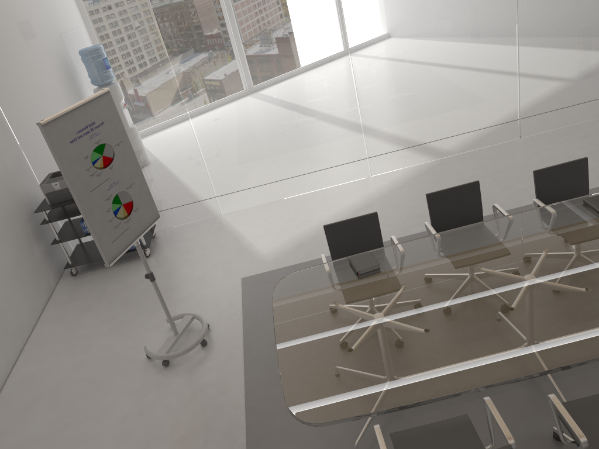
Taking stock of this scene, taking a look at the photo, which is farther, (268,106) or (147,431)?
(268,106)

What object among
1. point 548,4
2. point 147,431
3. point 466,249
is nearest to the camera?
point 466,249

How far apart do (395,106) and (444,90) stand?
1.91 feet

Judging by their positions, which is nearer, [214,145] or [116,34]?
[116,34]

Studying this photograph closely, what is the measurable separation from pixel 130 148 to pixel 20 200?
235cm

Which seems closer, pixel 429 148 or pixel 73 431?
pixel 73 431

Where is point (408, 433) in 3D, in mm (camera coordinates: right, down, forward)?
(551, 1061, 2632)

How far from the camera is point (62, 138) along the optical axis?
10.7 ft

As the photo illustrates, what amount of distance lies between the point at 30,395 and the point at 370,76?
4531mm

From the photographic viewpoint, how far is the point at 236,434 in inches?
134

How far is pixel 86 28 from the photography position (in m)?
5.22

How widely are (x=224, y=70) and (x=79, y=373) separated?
331 centimetres

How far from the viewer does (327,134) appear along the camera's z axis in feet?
19.8

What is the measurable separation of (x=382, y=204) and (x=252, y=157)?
1.61 metres

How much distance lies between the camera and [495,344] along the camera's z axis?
2.62 metres

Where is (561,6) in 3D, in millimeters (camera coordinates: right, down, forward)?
(2863, -2384, 5661)

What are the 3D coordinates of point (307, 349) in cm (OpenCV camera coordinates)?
(4, 70, 289)

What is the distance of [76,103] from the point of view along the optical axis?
3.36 m

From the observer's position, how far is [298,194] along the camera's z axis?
6.34 metres

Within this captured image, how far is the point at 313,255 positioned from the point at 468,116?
265 centimetres

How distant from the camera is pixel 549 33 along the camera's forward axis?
5.78 m

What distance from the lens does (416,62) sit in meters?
5.76

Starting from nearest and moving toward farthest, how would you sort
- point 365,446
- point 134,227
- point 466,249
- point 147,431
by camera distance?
point 365,446 → point 466,249 → point 147,431 → point 134,227
